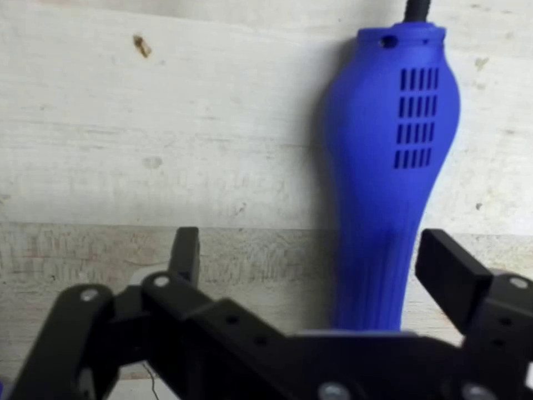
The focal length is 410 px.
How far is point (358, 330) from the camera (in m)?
0.196
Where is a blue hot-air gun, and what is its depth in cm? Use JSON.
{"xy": [392, 110], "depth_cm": 15.8}
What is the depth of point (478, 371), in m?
0.075
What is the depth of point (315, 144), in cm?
19.2
